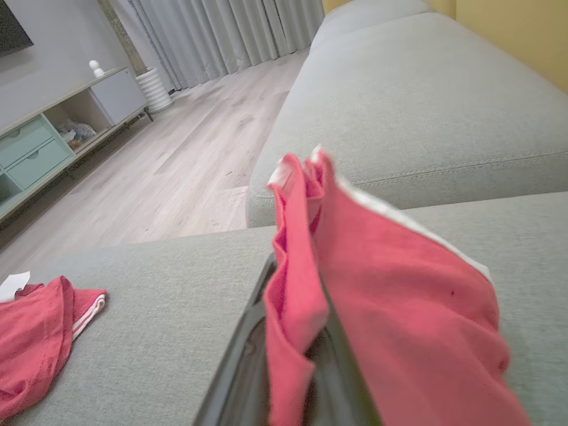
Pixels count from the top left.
(1) From where this photo was taken, how far away is the surface at (444, 289)?
Solution: 0.5ft.
(2) Compare the depth of the surface at (41, 209) and the surface at (168, 102). Which is farther?
Solution: The surface at (168, 102).
(3) Given the surface at (203, 71) and the surface at (93, 171), return the one closer to the camera.
Solution: The surface at (93, 171).
(4) How far off is the surface at (563, 164) from whoever took this picture?
Solution: 1.2ft.
(5) What depth does the camera see the surface at (191, 147) at?
Solution: 6.3ft.
(6) How far would I have to move to get from the surface at (168, 102) to the surface at (563, 164) in a straight line?
Solution: 11.1ft.
